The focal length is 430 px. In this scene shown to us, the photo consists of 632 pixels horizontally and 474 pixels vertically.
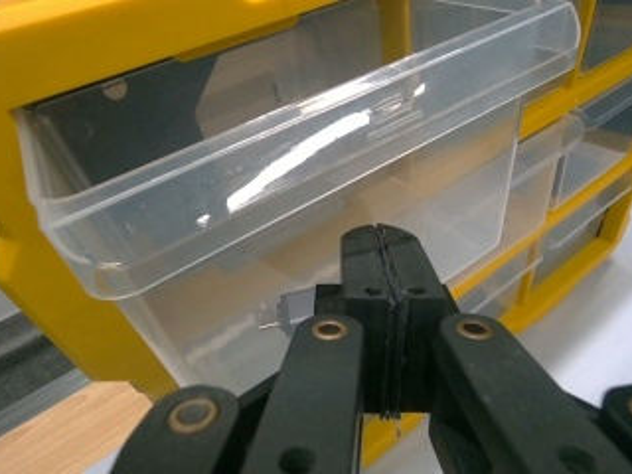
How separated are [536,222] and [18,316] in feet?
4.71

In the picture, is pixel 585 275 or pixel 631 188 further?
pixel 585 275

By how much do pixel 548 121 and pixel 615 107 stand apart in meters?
0.06

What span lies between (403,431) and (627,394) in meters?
0.28

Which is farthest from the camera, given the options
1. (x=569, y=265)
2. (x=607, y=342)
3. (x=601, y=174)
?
(x=569, y=265)

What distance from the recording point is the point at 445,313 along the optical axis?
0.08 metres

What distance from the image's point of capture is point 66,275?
113 mm

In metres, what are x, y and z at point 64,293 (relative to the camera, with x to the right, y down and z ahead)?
(-0.067, 0.015, 0.115)

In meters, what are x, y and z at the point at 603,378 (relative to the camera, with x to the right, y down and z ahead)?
(0.222, 0.109, 0.321)

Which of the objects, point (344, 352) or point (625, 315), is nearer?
point (344, 352)

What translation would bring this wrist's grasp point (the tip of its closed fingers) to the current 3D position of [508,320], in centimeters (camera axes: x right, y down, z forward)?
(14.4, 6.2, 23.2)

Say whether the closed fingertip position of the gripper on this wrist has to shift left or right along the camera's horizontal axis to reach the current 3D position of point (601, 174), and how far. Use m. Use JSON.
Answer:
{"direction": "right", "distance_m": 0.201}

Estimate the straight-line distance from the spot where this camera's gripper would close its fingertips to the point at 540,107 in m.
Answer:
0.17

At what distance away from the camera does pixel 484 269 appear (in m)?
0.27

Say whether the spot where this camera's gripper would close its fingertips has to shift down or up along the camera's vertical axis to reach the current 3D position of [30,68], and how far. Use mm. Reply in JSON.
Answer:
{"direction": "up", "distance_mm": 41}

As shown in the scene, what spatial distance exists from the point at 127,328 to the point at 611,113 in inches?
11.05

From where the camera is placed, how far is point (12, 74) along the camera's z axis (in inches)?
3.46

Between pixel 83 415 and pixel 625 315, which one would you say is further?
pixel 83 415

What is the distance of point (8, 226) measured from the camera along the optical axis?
0.330ft

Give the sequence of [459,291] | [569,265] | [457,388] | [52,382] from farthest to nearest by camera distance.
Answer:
[52,382] > [569,265] > [459,291] > [457,388]

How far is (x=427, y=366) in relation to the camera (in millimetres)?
82

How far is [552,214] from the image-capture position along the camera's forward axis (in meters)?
0.29

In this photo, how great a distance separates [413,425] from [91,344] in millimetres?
254

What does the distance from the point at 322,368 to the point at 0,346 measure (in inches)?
60.25

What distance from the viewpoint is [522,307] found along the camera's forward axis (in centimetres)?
35.1

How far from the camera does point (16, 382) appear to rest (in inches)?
46.45

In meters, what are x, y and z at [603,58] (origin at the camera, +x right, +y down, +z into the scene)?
(0.166, -0.103, 0.240)
